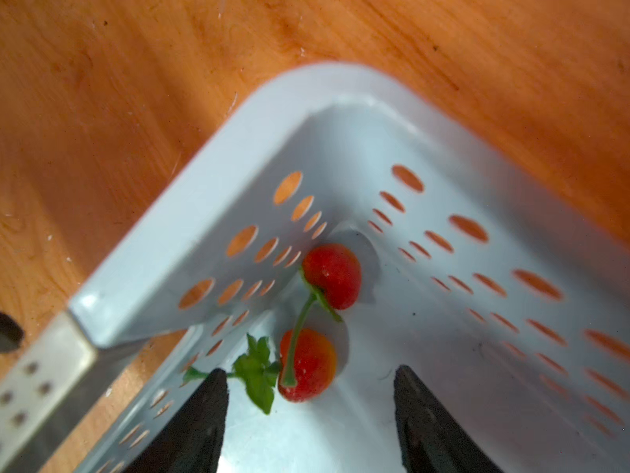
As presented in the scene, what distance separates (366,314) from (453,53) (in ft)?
0.431

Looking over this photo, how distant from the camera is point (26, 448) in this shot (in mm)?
47

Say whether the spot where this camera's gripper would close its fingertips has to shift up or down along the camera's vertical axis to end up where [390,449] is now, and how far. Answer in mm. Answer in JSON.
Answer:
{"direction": "down", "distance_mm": 34}

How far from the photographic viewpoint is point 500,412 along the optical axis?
10.9cm

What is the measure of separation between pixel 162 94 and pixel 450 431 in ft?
0.654

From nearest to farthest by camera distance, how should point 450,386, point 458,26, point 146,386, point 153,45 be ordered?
1. point 146,386
2. point 450,386
3. point 458,26
4. point 153,45

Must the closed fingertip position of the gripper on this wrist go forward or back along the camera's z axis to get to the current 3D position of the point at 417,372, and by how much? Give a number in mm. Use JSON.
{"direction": "forward", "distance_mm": 19}

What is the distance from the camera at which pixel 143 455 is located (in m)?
0.061

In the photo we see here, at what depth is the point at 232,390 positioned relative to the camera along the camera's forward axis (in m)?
0.124

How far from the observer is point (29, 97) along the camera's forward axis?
171mm

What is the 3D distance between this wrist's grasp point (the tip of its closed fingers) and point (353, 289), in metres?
0.038

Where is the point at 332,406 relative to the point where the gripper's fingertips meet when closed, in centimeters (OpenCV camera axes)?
(0.8, 2.1, 2.2)

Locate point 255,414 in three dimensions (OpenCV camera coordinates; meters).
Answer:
(-0.027, 0.075, 0.122)

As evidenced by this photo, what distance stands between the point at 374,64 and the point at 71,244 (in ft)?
0.639

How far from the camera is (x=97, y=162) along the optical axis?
157 mm

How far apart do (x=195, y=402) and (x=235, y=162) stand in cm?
6.7

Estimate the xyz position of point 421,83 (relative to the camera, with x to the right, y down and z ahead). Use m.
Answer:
(0.055, -0.074, 0.137)

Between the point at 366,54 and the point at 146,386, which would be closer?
the point at 146,386

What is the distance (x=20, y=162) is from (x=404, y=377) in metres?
0.245

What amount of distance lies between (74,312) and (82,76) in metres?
0.195

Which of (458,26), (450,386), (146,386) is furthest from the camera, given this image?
(458,26)

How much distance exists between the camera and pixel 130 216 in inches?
5.84

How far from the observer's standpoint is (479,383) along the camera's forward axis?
11.2 cm

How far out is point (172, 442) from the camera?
6.4cm

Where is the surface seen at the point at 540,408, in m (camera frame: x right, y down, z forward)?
(0.090, 0.064, 0.108)

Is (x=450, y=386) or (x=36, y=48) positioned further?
(x=36, y=48)
